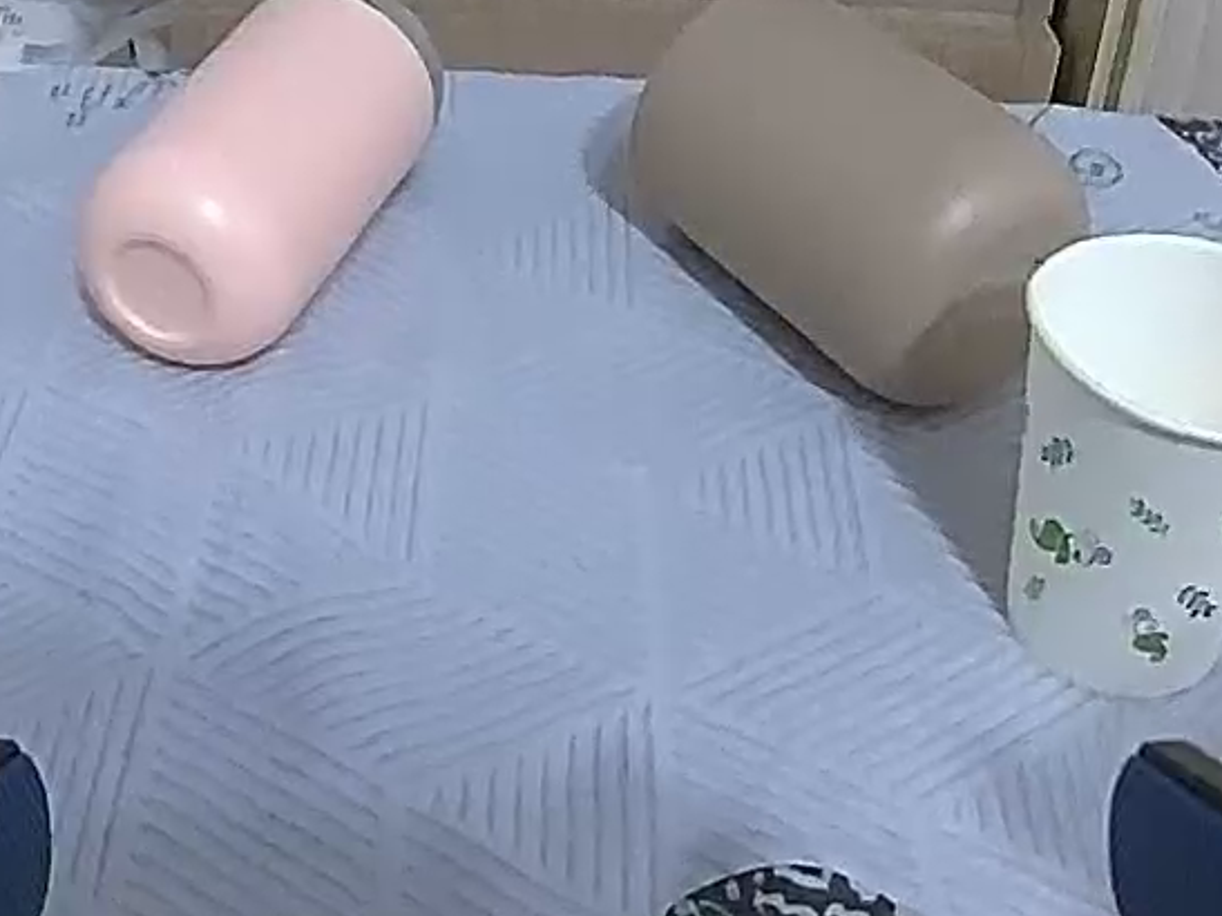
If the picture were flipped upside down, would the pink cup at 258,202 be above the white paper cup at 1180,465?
no
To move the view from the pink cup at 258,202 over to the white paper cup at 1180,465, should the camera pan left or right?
right
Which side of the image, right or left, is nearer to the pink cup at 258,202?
left
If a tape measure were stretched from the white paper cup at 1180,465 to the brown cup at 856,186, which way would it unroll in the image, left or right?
left
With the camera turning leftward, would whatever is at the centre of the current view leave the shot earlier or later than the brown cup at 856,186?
later
